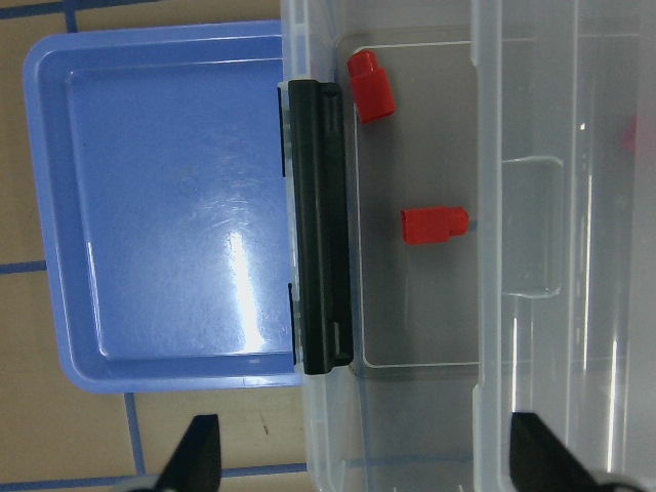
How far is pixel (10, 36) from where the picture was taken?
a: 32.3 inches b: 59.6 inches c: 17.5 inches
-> c
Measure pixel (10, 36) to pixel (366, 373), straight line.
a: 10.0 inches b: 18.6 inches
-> b
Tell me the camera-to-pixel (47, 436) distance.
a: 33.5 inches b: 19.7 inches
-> b
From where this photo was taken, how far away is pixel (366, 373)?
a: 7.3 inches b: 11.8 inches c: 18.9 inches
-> c
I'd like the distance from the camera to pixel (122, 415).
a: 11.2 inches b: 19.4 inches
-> b
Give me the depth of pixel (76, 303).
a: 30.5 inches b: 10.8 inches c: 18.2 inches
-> c
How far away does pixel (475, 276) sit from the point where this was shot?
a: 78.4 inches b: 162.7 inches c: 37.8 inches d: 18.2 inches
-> d
